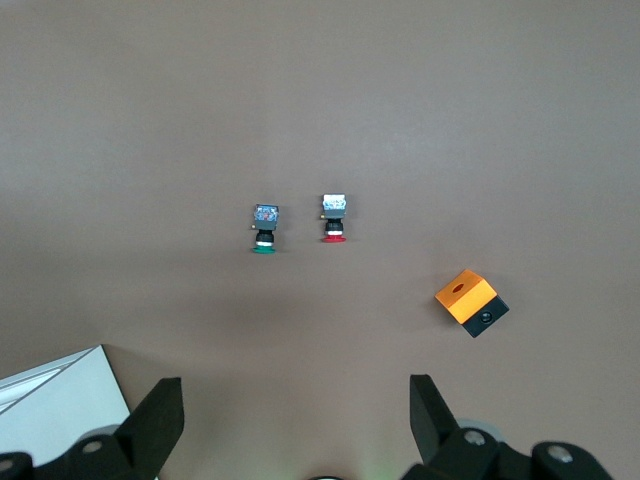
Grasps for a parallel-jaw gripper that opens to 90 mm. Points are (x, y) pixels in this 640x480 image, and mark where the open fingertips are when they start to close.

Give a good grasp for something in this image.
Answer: [[318, 218], [349, 218]]

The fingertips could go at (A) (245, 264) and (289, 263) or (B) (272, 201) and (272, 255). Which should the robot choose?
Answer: B

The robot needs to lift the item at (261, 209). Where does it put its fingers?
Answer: [[251, 226], [282, 229]]

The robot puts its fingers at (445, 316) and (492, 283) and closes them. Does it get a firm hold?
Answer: Yes

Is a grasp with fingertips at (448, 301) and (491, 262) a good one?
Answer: No

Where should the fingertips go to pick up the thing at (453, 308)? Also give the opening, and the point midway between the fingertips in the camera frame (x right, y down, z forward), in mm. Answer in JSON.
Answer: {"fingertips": [[450, 322], [493, 285]], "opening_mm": 90, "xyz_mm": [238, 99, 615]}

